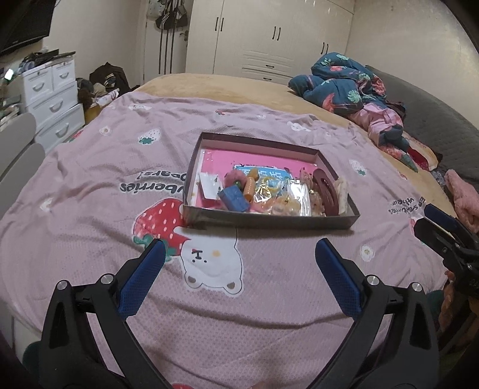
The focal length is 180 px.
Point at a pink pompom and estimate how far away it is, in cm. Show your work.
Location: (235, 174)
Edges: (224, 177), (246, 180)
Span in pixels = sqrt((246 - 224)**2 + (180 - 177)**2) = 22 px
Real span ~ 3.7 cm
Distance from the camera = focal length * real span / span in pixels = 180 * 3.7 / 22 = 30.3 cm
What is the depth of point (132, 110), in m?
0.513
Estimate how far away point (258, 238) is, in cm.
26.1
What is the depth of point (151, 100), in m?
0.597
